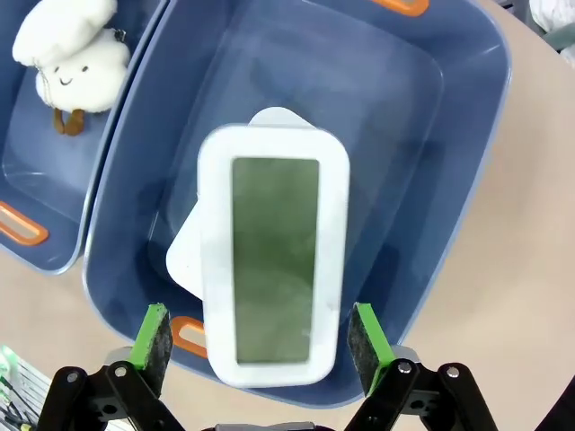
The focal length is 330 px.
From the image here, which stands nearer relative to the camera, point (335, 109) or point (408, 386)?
point (408, 386)

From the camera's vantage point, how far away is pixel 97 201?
16.7 cm

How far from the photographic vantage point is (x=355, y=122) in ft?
0.788

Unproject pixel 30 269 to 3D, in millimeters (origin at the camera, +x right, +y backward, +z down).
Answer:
(-294, -285, 55)

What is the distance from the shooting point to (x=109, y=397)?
3.16 inches

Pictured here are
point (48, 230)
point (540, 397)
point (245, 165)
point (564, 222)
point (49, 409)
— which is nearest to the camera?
point (49, 409)

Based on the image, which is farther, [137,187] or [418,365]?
[137,187]

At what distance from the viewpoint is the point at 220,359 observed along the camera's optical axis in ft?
0.535

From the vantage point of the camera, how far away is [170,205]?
0.257 metres

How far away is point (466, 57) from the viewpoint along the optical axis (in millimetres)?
188

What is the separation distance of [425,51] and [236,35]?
0.154 metres

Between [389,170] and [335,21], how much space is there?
128mm

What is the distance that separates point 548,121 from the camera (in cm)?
23.6

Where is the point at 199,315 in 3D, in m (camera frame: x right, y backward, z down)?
(-0.066, -0.230, 0.070)

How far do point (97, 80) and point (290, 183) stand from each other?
6.86 inches

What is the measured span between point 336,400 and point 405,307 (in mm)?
76

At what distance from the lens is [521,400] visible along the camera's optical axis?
29.9 centimetres

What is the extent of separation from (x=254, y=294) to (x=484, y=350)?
0.276m

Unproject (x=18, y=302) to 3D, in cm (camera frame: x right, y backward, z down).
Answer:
(-33.5, -29.5, 10.0)

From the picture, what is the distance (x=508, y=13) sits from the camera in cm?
21.6

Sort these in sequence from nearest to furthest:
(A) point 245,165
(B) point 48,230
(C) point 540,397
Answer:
(A) point 245,165, (B) point 48,230, (C) point 540,397

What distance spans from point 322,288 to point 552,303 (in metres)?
0.304

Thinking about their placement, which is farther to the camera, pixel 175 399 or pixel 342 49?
pixel 175 399
